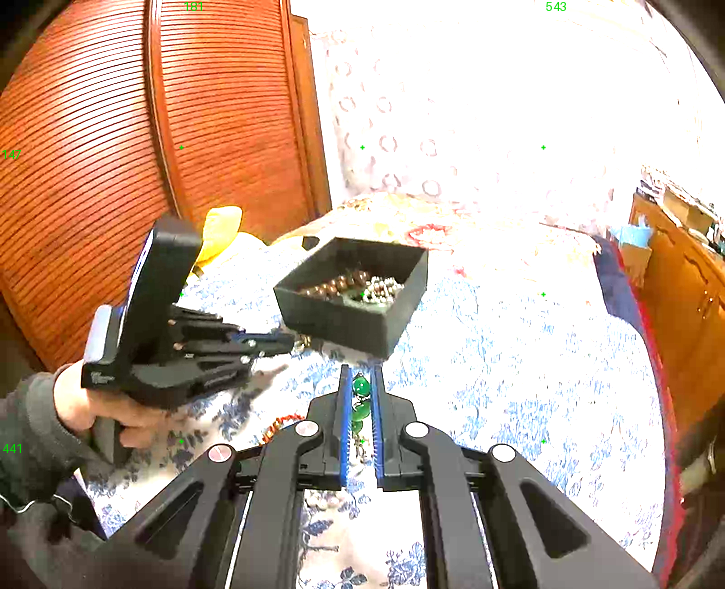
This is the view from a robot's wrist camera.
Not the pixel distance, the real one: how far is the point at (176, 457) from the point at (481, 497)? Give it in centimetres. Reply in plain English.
I'd say 25.0cm.

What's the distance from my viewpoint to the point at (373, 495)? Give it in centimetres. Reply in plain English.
Its depth is about 16.0cm.

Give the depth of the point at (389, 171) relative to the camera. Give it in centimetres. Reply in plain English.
203.2cm.

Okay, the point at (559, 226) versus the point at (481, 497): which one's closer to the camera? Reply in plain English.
It looks like the point at (481, 497) is nearer.

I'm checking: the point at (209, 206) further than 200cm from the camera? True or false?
false

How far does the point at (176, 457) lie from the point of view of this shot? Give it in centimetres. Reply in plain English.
Close to 18.4cm.

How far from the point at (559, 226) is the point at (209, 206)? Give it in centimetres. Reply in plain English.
My estimate is 215.3cm.

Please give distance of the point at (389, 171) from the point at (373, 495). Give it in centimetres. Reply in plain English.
The distance is about 223.4cm.

